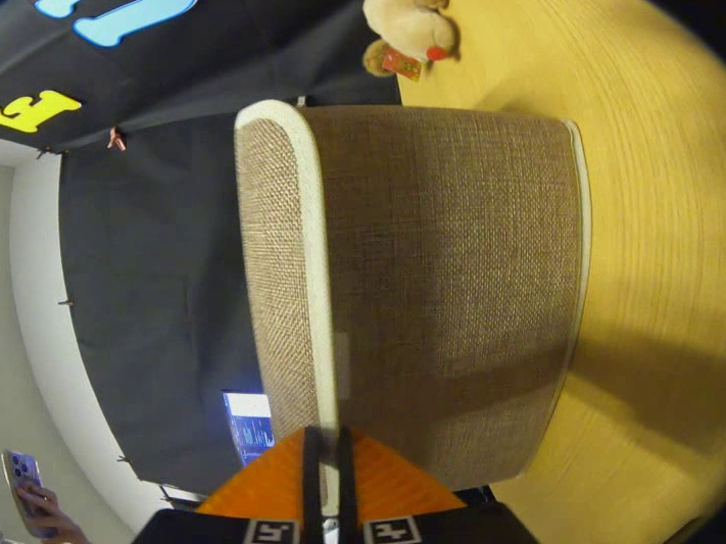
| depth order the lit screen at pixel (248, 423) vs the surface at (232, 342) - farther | the surface at (232, 342) |
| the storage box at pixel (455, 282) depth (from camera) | 14.0 cm |
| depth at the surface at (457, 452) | 16.8 cm |
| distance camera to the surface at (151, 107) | 91.7 cm |
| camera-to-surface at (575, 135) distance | 13.8 cm |
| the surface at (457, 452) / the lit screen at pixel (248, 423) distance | 94.5 cm |
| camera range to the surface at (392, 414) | 15.0 cm |
